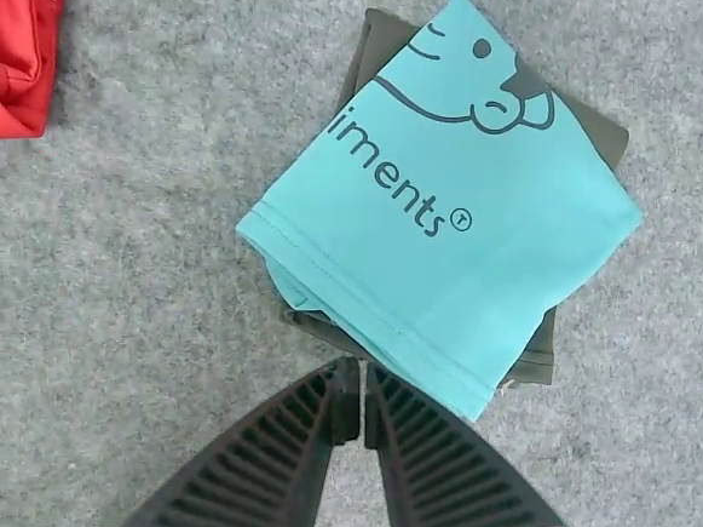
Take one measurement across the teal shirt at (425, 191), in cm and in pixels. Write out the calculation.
True size ~ 14.2 cm
Edge pixels: (335, 116), (559, 303)
Apparent size = sqrt((559 - 335)**2 + (303 - 116)**2) = 292 px
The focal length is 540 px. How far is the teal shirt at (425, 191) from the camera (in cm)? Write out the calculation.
Depth = focal length * true size / apparent size = 540 * 14.2 / 292 = 26.3 cm
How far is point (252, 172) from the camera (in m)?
0.28
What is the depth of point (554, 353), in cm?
33.4
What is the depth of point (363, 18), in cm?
29.1
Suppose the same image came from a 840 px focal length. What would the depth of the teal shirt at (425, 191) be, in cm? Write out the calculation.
Depth = focal length * true size / apparent size = 840 * 14.2 / 292 = 40.8 cm
